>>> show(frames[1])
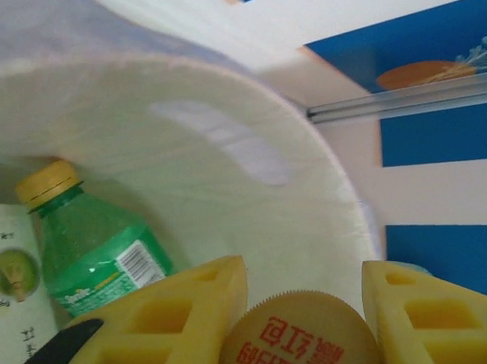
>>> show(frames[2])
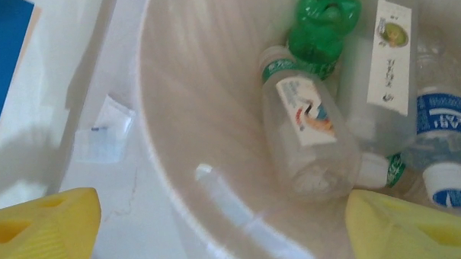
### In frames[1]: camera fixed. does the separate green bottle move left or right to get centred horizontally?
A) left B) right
B

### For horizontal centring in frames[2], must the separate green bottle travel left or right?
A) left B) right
A

